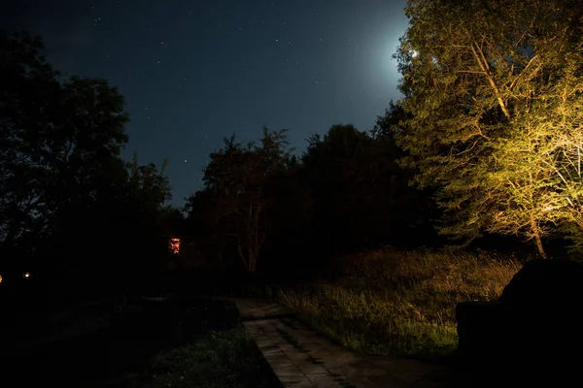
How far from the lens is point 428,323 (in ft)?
23.3

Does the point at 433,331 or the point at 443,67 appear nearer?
the point at 433,331

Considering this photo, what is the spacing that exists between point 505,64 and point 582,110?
9.10ft

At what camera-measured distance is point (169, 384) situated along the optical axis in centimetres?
664

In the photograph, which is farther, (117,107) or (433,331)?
(117,107)

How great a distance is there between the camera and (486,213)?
1075 cm

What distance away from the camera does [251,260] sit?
24141 mm

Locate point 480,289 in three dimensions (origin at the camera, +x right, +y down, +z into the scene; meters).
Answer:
(4.80, 2.43, 9.71)

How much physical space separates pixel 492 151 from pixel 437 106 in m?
2.11

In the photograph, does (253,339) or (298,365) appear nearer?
(298,365)

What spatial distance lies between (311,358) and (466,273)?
7784 millimetres

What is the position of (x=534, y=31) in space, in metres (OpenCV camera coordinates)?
(6.59, -4.41, 10.35)

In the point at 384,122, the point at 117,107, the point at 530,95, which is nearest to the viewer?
the point at 530,95

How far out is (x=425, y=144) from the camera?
1222 centimetres

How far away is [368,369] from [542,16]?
9.52 metres

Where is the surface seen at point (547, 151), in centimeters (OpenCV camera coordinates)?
(574, -95, 858)

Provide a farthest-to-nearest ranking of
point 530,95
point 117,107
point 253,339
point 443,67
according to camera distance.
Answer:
point 117,107
point 443,67
point 530,95
point 253,339

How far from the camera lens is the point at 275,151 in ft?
78.1

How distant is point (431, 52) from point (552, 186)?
5078 mm

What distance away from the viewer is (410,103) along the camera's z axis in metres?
12.1

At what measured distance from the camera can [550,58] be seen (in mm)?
9367

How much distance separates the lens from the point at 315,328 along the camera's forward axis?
8.42 metres

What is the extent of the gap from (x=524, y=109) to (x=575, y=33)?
2.41 m
